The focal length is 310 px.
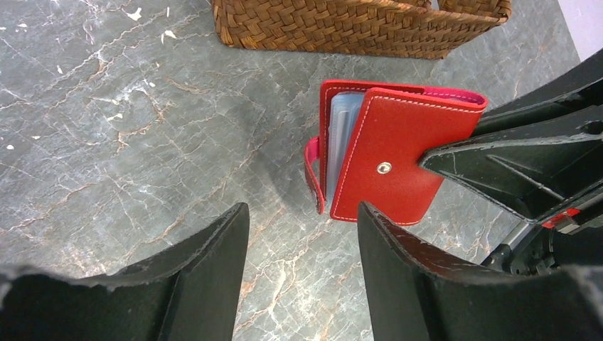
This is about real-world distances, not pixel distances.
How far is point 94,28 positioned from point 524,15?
531mm

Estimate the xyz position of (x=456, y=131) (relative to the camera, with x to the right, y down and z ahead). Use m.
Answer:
(0.081, -0.022, 0.166)

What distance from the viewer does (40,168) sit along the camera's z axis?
7.36 inches

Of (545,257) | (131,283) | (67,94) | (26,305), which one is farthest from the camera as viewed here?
(545,257)

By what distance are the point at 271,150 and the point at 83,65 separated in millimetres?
140

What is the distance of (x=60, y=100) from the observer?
195 mm

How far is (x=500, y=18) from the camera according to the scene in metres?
0.274

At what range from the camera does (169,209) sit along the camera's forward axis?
0.215m

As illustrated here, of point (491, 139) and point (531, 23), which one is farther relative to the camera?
point (531, 23)

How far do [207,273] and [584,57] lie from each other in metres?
0.680

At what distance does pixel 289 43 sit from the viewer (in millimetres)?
253

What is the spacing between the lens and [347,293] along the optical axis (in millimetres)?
268

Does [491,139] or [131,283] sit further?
[491,139]

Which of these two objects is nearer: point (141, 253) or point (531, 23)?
point (141, 253)

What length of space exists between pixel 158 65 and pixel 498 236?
15.52 inches

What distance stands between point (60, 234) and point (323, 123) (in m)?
0.176

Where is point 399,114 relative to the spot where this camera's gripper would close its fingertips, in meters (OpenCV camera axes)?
(0.050, -0.048, 0.008)

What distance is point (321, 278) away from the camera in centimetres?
25.9

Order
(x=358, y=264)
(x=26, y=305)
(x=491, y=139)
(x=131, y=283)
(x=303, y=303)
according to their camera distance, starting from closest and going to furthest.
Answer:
(x=26, y=305) < (x=131, y=283) < (x=491, y=139) < (x=303, y=303) < (x=358, y=264)

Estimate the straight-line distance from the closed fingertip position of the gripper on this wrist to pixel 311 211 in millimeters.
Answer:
113

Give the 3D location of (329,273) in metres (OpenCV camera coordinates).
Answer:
(0.020, 0.087, 0.262)

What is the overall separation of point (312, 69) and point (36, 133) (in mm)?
205

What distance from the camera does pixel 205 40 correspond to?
0.239 meters

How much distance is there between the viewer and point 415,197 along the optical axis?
7.88 inches

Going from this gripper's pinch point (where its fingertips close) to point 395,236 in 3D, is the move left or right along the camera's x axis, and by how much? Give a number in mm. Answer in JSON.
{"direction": "right", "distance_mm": 30}

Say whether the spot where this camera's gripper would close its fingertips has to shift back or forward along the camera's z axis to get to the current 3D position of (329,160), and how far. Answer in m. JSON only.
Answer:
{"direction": "forward", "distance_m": 0.041}

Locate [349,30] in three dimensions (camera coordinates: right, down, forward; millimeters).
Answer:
(35, -114, 248)
